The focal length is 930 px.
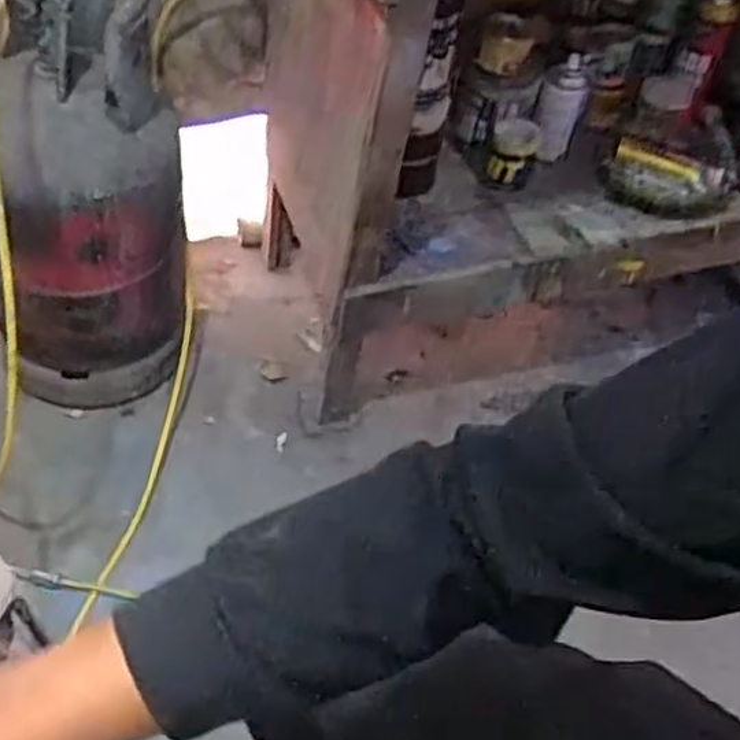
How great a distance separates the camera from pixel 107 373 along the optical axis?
4.399ft

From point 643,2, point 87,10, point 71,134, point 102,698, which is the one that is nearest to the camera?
point 102,698

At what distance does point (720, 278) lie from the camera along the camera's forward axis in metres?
1.54

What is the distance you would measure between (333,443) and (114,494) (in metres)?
0.33

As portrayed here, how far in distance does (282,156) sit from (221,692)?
108.9cm

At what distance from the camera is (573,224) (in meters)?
1.32

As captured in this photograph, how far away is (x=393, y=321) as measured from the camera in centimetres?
125.2

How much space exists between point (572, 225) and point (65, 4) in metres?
0.72

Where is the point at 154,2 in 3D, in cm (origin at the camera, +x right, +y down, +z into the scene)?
(-28.0, -47.6, 117.0)

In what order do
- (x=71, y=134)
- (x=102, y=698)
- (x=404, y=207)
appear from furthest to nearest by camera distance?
(x=404, y=207), (x=71, y=134), (x=102, y=698)

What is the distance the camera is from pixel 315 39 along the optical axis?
121.5 cm

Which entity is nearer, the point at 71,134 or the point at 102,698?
the point at 102,698

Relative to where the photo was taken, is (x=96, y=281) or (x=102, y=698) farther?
(x=96, y=281)

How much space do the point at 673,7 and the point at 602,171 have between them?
0.31 meters

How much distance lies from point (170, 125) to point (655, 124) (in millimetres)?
741

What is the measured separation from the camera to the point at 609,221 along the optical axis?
4.368 feet

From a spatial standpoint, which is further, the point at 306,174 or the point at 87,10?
the point at 306,174

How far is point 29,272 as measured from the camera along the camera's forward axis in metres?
1.14

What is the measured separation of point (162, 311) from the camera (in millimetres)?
1264

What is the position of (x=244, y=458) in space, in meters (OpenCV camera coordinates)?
(-0.186, 0.129, 1.350)

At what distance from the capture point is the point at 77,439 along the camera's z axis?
4.378 ft

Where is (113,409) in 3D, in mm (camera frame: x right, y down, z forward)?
(-392, 59, 1381)

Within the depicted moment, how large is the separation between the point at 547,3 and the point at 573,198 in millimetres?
308
